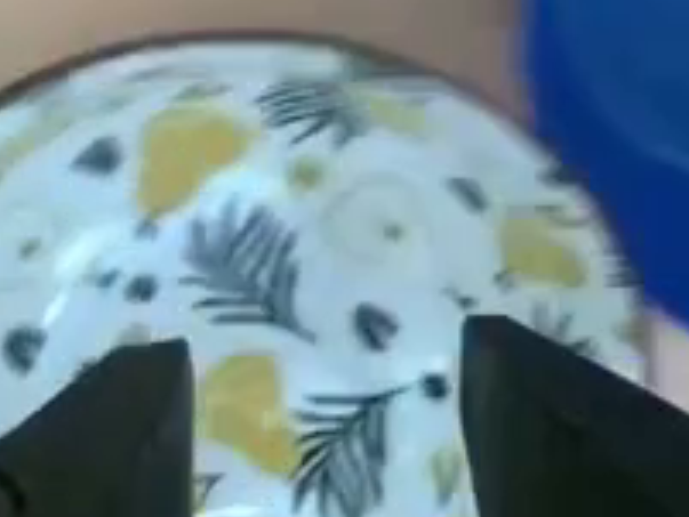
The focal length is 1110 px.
(1) how far is point [598, 501] from point [32, 25] in real life
Solution: 0.137 m
(2) From the camera's point of view, which is nearer: point [598, 501] or point [505, 5]?
Solution: point [598, 501]
(3) Estimate depth: point [670, 196].
Solution: 0.208 m
(4) how far away is point [32, 25] from the camera in this shot
Solution: 0.183 m
(5) Check whether the distance from the camera to point [543, 5] is below 0.1 m. Answer yes or no.
Solution: no
(6) Compare point [485, 385] with point [485, 15]: which one is closer to the camera?
Solution: point [485, 385]
